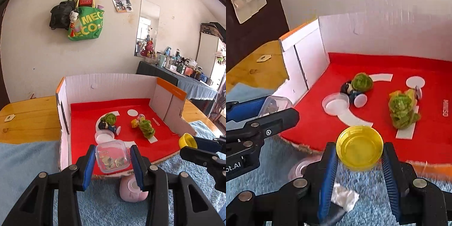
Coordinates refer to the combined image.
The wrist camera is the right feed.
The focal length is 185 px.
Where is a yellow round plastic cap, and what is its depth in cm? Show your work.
Pixel: (360, 149)
Edges: (359, 125), (359, 171)
Span in pixels = 171 - 125 = 46 px
True span ≈ 3.0 cm
Depth = focal length × true span / span in pixels = 185 × 3.0 / 46 = 12.1 cm
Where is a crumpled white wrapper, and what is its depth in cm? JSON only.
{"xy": [343, 198], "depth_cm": 15.7}
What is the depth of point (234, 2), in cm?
95.5
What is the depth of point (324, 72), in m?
0.363
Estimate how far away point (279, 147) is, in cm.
23.8
